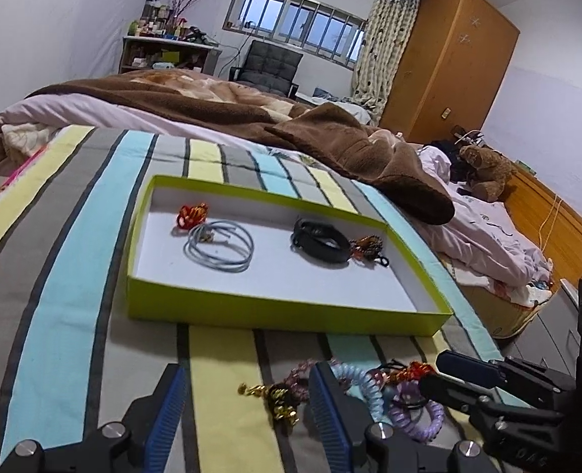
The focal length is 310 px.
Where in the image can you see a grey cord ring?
[220, 246]

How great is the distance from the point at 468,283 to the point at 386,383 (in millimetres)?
759

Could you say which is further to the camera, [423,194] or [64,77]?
[64,77]

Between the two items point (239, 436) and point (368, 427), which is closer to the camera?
point (368, 427)

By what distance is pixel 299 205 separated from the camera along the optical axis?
13.10 inches

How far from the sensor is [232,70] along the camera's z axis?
7.090 ft

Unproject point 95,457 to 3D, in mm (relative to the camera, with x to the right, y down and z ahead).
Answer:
(-46, 52, 49)

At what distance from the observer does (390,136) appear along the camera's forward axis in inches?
44.55

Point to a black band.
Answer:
(318,246)

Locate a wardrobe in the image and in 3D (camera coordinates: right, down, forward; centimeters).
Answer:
(446, 60), at (113.4, -128.8, 174.7)

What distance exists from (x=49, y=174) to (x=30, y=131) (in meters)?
0.387

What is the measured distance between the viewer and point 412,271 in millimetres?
328

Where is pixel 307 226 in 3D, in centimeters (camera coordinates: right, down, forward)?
(1.7, -1.0, 32.3)

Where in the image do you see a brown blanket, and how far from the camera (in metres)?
(230,111), 0.815 metres

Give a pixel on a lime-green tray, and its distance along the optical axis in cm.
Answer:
(285,309), 19.3 cm

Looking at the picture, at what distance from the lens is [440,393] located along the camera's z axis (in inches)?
6.53

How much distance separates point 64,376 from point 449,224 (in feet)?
2.990

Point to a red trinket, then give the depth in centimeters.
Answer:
(191,214), 25.9 centimeters

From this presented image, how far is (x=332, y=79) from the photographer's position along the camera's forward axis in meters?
2.556

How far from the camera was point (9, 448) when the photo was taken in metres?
0.071

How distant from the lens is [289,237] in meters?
0.317

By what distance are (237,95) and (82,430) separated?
1.296 metres

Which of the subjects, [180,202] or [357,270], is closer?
[180,202]
